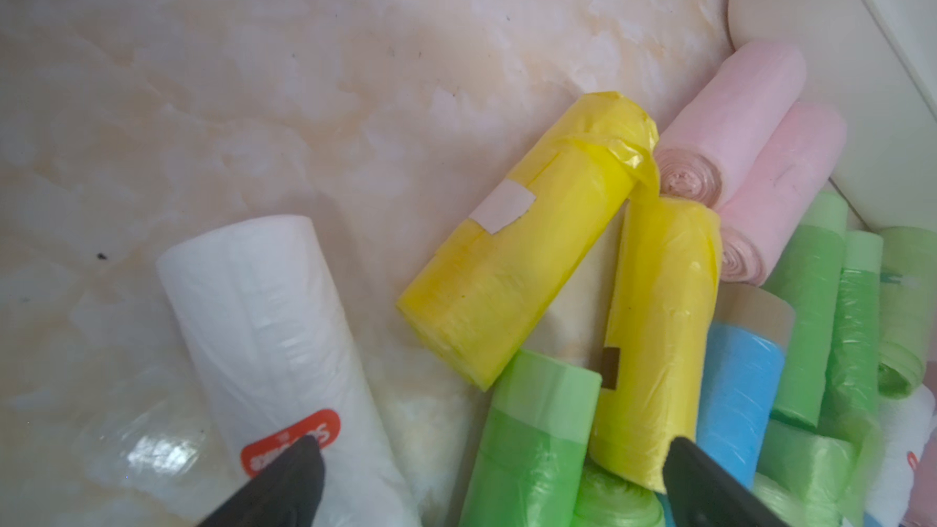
If the white roll at (246,279) got shoved away from the green roll at (515,520), would it move to the right from the camera's view?
Answer: No.
Panning a tight window horizontally from the green roll at (515,520) toward the white roll at (246,279): is that a pan to the left or right?
Answer: Left.
